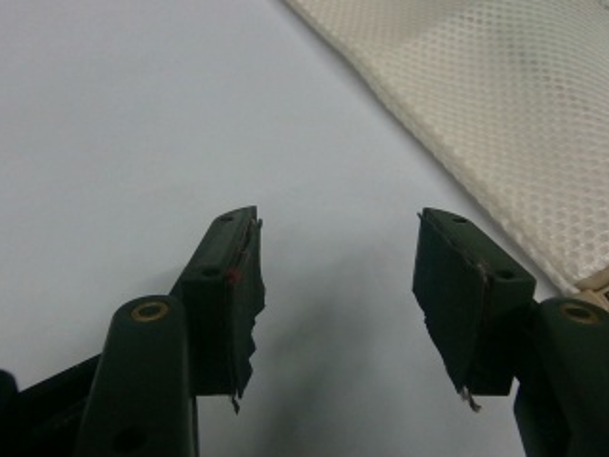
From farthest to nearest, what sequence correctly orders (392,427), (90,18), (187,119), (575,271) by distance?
(90,18) > (187,119) > (575,271) > (392,427)

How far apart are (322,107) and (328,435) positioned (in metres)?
0.13

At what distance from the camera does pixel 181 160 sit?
0.16 metres

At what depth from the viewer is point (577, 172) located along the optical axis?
6.44 inches

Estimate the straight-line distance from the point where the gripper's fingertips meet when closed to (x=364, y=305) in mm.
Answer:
29

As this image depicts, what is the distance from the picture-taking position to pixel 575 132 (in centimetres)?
17.5

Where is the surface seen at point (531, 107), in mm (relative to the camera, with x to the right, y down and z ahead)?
(100, -53, 182)

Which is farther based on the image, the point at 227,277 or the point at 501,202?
the point at 501,202

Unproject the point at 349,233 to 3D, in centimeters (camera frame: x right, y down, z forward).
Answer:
(1.6, 0.2, 14.8)

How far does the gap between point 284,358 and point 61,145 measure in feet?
0.40

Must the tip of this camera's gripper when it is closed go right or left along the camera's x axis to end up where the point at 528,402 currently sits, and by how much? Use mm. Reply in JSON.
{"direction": "right", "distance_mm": 29}

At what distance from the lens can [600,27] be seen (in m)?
0.21

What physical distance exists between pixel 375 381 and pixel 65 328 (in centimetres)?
9.5

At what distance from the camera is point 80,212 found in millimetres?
147

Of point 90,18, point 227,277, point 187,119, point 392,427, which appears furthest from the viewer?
point 90,18

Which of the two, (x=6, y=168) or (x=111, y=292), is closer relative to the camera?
(x=111, y=292)

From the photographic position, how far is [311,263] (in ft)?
0.46

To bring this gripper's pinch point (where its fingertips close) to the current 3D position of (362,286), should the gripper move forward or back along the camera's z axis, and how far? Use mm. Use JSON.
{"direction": "forward", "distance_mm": 24}

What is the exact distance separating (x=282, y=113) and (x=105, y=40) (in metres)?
0.10

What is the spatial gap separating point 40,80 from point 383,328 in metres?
0.18

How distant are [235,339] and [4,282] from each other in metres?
0.10

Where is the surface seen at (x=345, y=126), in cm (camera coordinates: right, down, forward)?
(1.7, -4.4, 17.7)

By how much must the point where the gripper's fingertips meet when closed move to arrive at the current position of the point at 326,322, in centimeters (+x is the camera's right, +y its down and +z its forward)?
(-0.2, 2.2, 1.6)

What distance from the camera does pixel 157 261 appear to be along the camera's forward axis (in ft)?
0.45

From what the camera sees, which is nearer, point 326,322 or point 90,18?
point 326,322

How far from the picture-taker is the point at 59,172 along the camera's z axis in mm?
156

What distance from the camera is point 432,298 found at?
94 millimetres
